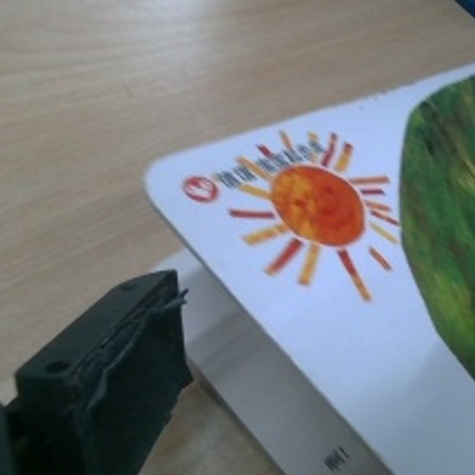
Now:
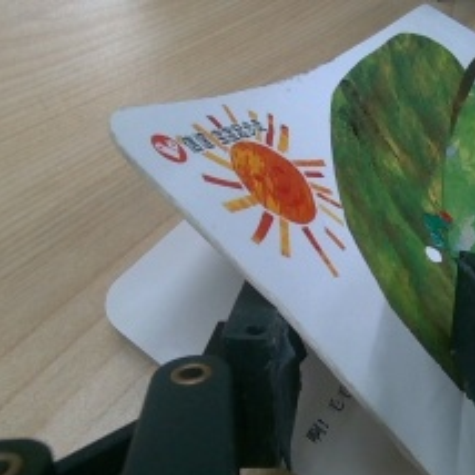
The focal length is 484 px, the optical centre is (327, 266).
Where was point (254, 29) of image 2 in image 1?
[339, 52]
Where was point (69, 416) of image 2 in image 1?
hidden
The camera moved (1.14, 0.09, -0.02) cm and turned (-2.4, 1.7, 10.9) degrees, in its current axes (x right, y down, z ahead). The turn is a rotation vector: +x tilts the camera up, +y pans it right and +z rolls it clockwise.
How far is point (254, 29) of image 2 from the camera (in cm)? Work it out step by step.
In image 1: (339, 52)
Lens distortion: small
With the camera's turn undone = (339, 52) rotated by (2.4, -1.7, -10.9) degrees = (281, 30)
Disparity in x = 281 - 254 = 27 px
Pixels from centre = 281 - 327 = -46 px
Depth = (focal length · move right - pixels from centre · move ahead) / disparity = (484 · 1.14 - (-46) · (-0.02)) / 27 = (551.76 - 0.92) / 27 = 550.84 / 27 = 20.4 cm
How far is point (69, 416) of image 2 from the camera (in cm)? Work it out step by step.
In image 1: hidden, so can't triangulate
Depth by eye ≈ 11.9 cm
